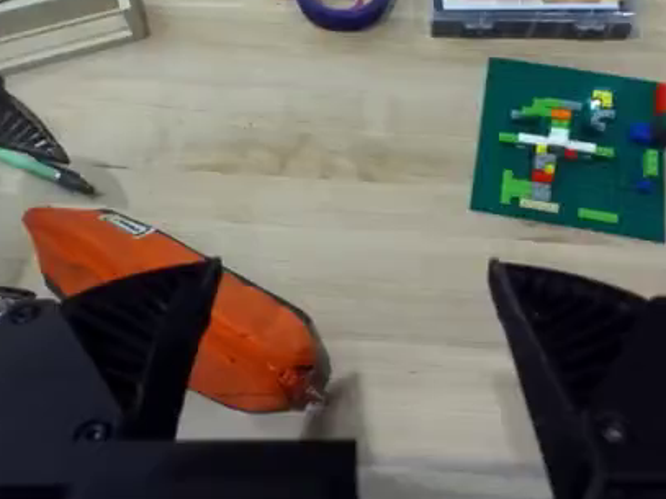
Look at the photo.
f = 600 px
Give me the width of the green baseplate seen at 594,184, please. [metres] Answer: 0.155
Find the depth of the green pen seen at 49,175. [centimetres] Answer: 51.5
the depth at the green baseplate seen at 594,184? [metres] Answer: 0.511
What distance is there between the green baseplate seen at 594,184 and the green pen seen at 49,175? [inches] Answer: 18.4
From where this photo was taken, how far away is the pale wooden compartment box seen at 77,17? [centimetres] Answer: 57.5
